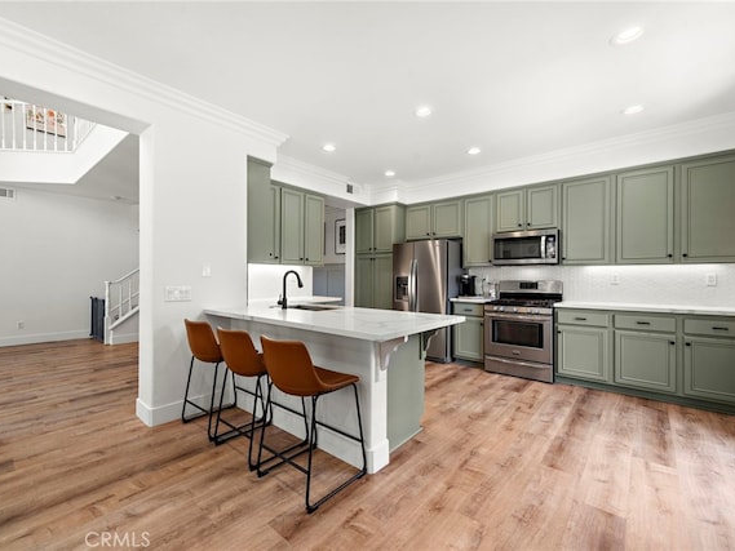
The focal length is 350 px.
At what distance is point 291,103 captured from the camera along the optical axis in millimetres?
3073

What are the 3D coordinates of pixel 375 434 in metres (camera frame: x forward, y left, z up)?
(2.20, -0.04, -1.01)

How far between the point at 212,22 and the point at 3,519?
9.63ft

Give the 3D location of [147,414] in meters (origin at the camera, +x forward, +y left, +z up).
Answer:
(2.78, 1.81, -1.15)

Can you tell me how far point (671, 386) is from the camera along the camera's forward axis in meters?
3.45

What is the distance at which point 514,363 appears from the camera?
429 cm

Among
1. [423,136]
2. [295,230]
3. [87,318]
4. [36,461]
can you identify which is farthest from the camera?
[87,318]

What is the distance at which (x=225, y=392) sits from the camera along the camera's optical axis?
319 cm

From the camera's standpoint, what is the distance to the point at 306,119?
338 cm

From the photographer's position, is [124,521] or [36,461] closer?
[124,521]

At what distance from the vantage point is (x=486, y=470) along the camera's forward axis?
223cm

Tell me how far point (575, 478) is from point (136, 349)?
20.1 ft

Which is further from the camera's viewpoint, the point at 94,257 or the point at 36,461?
the point at 94,257

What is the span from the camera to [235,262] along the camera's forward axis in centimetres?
336

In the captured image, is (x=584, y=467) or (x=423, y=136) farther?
(x=423, y=136)

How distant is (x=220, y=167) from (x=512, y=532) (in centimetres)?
344

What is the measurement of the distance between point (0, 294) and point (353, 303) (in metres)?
5.80

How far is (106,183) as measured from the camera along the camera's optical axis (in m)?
5.42

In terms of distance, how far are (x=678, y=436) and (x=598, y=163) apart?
2.89 metres

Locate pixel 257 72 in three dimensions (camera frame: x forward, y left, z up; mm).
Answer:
(2597, 840, 1542)

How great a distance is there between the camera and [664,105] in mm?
3161

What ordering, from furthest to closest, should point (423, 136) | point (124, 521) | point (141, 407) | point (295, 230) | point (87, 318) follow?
point (87, 318) > point (295, 230) > point (423, 136) > point (141, 407) > point (124, 521)

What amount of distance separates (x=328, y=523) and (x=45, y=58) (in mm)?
3370
